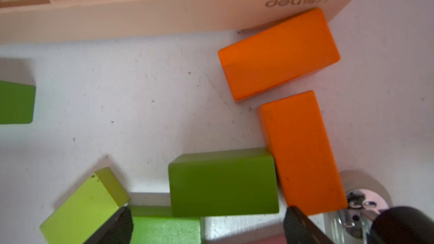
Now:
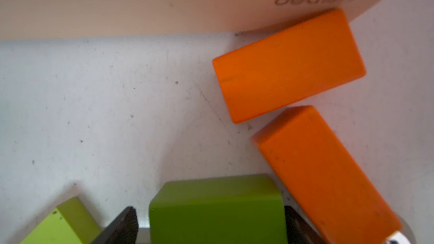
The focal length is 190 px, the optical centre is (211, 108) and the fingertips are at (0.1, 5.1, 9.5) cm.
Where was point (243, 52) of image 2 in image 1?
[242, 44]
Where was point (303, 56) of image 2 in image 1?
[289, 46]
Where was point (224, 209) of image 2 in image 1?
[227, 169]
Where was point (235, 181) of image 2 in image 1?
[238, 152]
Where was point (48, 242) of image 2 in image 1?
[88, 200]
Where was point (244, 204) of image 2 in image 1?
[243, 164]
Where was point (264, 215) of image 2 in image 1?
[259, 172]
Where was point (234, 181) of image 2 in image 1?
[237, 152]
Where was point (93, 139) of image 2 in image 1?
[122, 120]
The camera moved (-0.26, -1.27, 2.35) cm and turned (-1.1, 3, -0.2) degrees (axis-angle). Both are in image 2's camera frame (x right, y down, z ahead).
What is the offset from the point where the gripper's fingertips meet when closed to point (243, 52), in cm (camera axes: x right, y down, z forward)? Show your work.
In image 1: (242, 44)
Lens distortion: small, but non-square pixels can throw off triangulation
Depth ≈ 8.7 cm
Right of the camera ≈ 1.5 cm
Down from the camera ≈ -2.4 cm
Offset = (right, down, depth) − fingertips = (1.5, -2.4, 8.7) − (0.1, 5.1, 9.5) = (1.4, -7.5, -0.8) cm
Between the fingers? no
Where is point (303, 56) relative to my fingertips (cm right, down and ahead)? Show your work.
In image 1: (289, 46)
Lens distortion: small
Corrected for the turn = (289, 46) rotated by (1.1, -3, 0.2) degrees = (278, 43)
Shift in x = 278 − 303 = -25 px
Pixels from centre = 278 − 211 = 67 px
Depth = (focal length × move right − pixels from centre × move ahead) / shift = (190 × (-0.26) − 67 × 2.35) / (-25) = (-49.4 − 157.45) / (-25) = -206.85 / (-25) = 8.3 cm
Right of the camera ≈ 4.0 cm
Down from the camera ≈ -2.1 cm
Offset = (right, down, depth) − fingertips = (4.0, -2.1, 8.3) − (0.1, 5.1, 9.5) = (3.9, -7.2, -1.2) cm
Between the fingers? no
